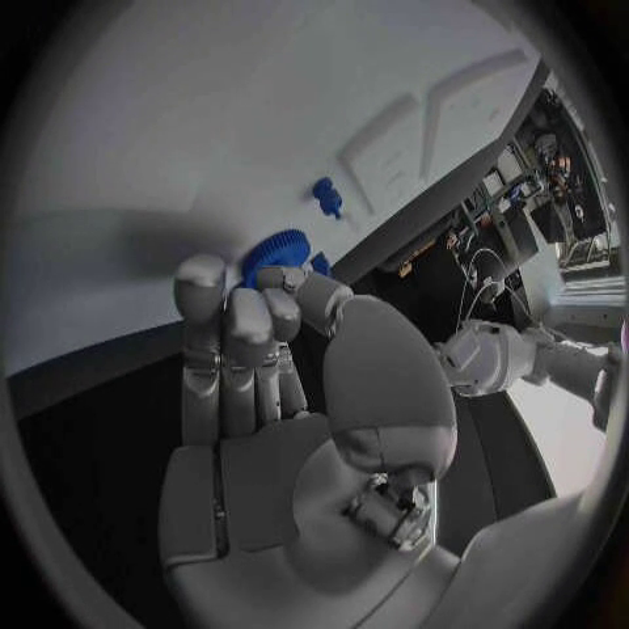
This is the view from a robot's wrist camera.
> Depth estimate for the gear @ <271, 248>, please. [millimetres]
120 mm
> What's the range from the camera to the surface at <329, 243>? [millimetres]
194 mm
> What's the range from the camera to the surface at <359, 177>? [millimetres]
99 mm
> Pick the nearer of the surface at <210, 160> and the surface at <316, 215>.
The surface at <210, 160>
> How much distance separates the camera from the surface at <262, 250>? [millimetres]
119 mm
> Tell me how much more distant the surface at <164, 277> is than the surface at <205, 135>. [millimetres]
43 mm
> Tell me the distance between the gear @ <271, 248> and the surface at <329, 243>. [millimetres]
93 mm
